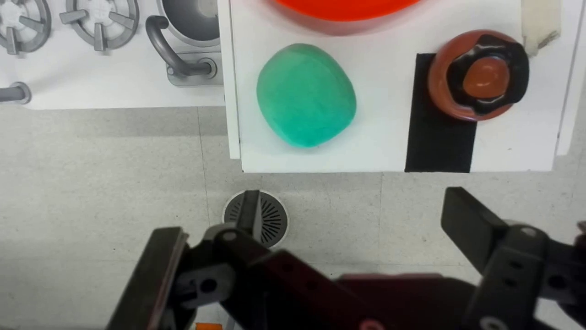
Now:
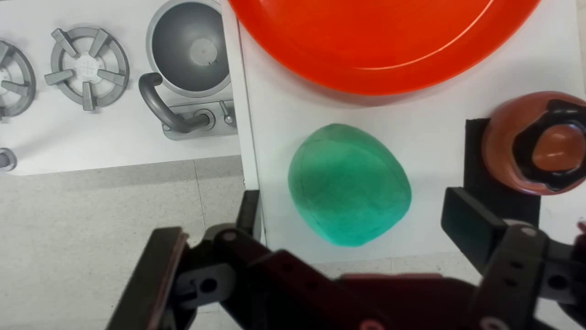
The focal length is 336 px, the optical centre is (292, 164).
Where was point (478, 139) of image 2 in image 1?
[425, 72]
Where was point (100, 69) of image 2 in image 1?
[111, 11]
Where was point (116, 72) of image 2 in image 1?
[126, 16]
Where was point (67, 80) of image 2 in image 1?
[80, 20]
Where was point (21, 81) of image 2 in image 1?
[37, 18]
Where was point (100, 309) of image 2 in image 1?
[102, 251]
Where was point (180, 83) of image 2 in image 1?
[186, 31]
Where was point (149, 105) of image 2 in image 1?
[154, 45]
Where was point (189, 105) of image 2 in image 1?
[193, 53]
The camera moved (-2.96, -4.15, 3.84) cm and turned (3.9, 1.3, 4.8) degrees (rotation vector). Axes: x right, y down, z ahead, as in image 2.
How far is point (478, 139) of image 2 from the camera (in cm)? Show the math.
In image 1: (425, 72)
Lens distortion: small
With the camera's turn undone = (425, 72) rotated by (-3.9, -1.3, -4.8) degrees = (407, 87)
Disparity in x = 407 − 478 = -71 px
Pixels from centre = 407 − 292 = 115 px
Depth = (focal length × move right − pixels from centre × move ahead) ÷ disparity = (336 × (-2.96) − 115 × 3.84) ÷ (-71) = (-994.56 − 441.6) ÷ (-71) = -1436.16 ÷ (-71) = 20.2 cm
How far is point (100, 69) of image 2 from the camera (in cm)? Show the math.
In image 1: (111, 11)
Lens distortion: small
With the camera's turn undone = (111, 11) rotated by (-3.9, -1.3, -4.8) degrees = (95, 52)
Disparity in y = 52 − 69 = -17 px
Pixels from centre = 52 − 164 = -112 px
Depth = (focal length × move down − pixels from centre × move ahead) ÷ disparity = (336 × (-4.15) − (-112) × 3.84) ÷ (-17) = (-1394.4 − (-430.08)) ÷ (-17) = -964.32 ÷ (-17) = 56.7 cm
